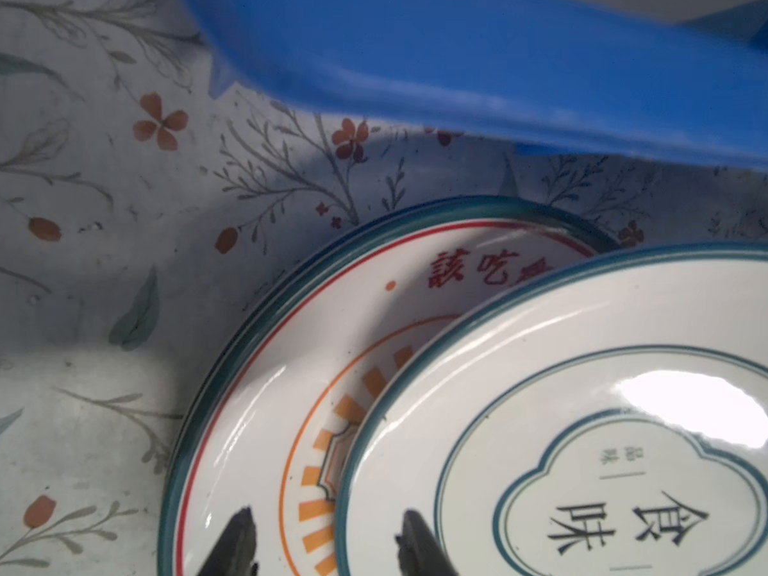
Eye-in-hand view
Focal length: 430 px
Prompt: Which way should the end effector shift to line up with the blue plastic bin at pixel (506, 70), left or right?
Response: Right, I think.

Prompt: fingertips to the red-lettered plate at pixel (261, 405) under 10 centimeters? Yes or no?
Response: yes

